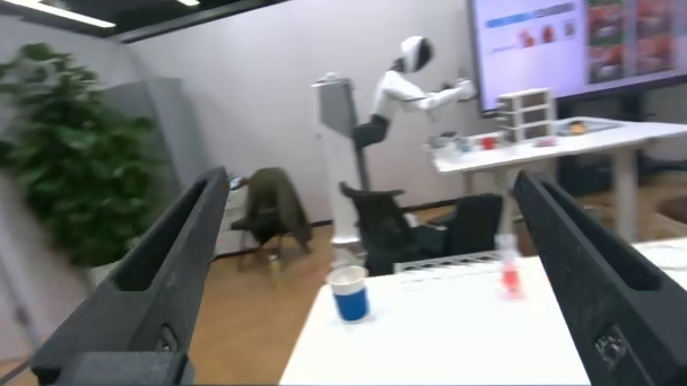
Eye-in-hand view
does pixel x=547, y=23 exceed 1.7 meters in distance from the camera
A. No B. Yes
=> B.
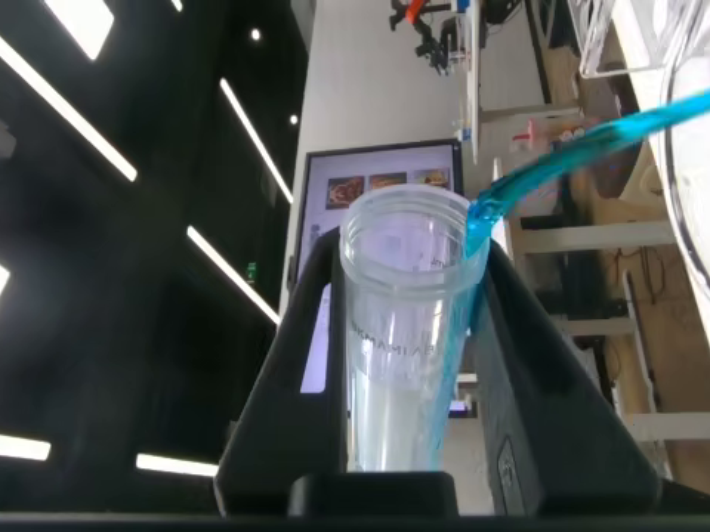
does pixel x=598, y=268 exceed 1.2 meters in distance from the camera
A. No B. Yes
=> B.
